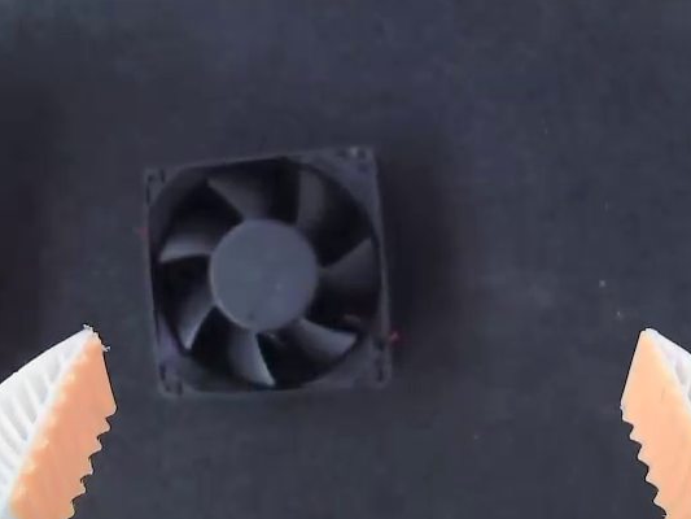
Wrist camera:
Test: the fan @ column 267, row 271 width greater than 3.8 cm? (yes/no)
yes
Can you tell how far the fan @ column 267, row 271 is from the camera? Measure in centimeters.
It's roughly 27 cm from the lens.
